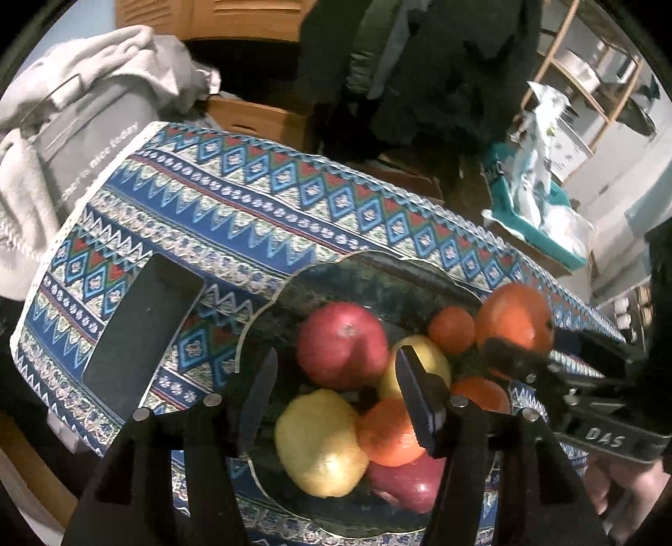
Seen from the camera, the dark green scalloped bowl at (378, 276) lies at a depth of 9.9 in.
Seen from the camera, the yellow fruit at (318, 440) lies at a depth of 5.5 in.
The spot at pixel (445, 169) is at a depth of 25.7 in.
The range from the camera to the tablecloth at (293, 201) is 10.6 in.
